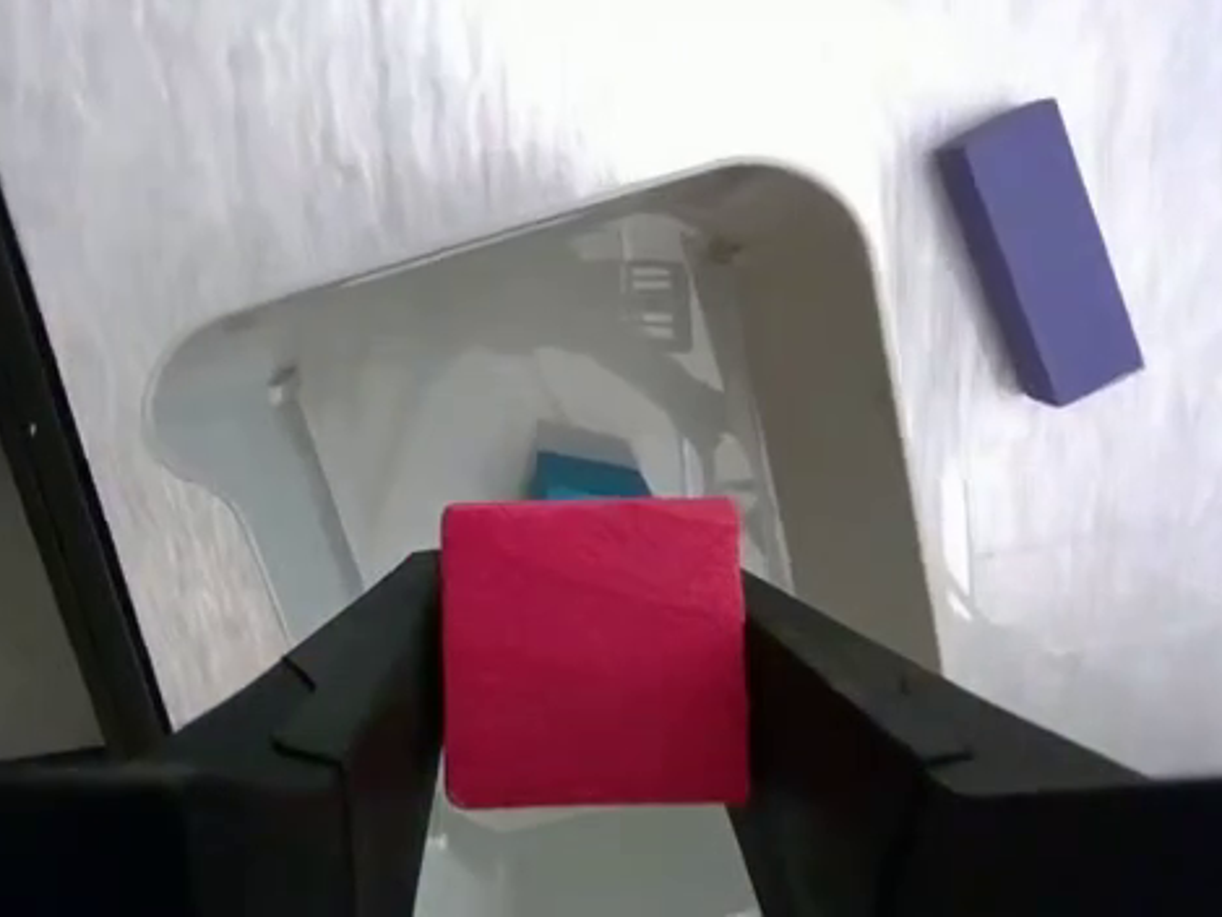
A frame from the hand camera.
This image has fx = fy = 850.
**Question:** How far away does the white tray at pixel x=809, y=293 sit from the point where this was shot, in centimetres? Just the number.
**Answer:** 18.3

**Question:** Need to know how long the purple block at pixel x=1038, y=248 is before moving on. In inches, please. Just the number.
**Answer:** 3.0

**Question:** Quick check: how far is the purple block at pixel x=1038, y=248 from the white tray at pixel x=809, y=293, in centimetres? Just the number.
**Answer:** 7.8

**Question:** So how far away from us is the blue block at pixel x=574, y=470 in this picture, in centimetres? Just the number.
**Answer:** 23.7

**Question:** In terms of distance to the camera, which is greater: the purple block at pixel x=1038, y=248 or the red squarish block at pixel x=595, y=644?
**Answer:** purple block

